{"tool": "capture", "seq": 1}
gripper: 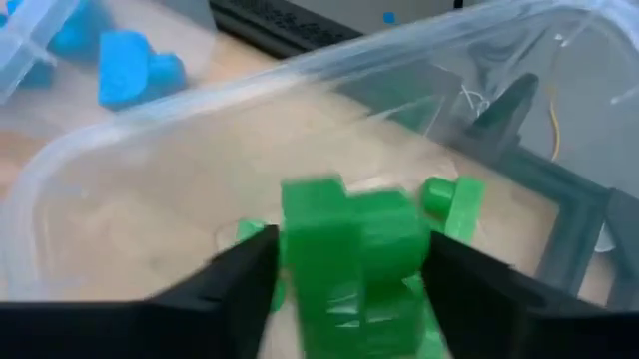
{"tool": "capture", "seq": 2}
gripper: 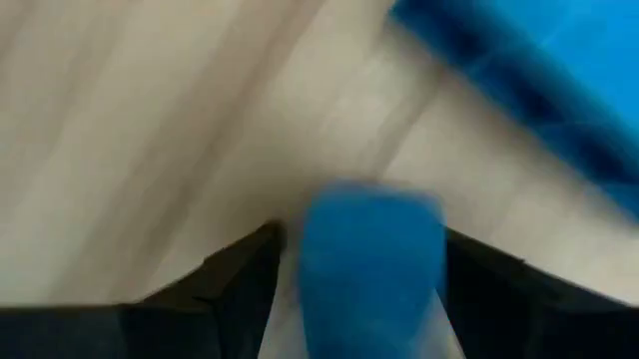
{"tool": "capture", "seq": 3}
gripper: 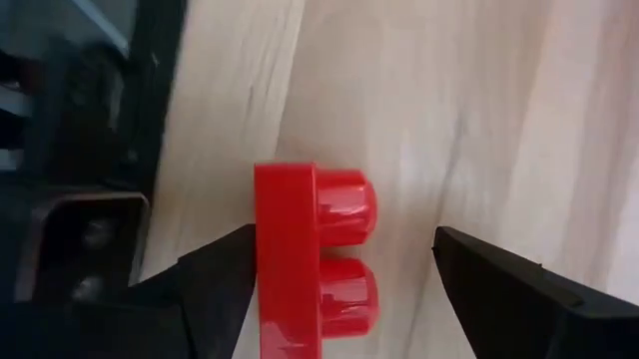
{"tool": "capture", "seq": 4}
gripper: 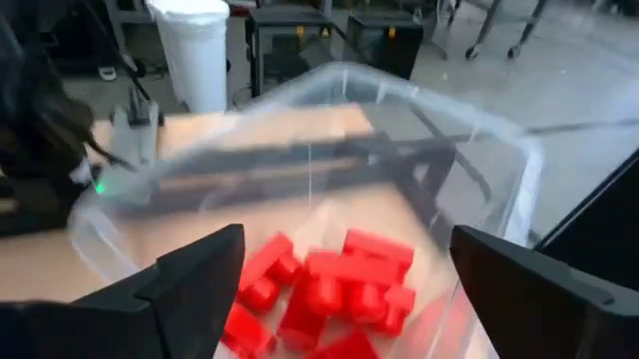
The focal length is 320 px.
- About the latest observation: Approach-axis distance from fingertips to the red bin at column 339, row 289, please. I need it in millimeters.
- 104 millimeters
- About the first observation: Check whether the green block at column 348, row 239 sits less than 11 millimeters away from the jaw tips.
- nope
